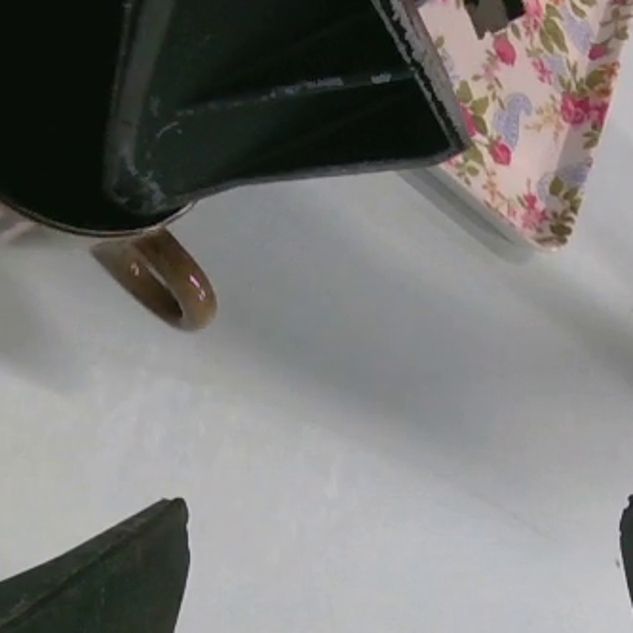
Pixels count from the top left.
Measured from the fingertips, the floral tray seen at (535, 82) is 309 mm away.
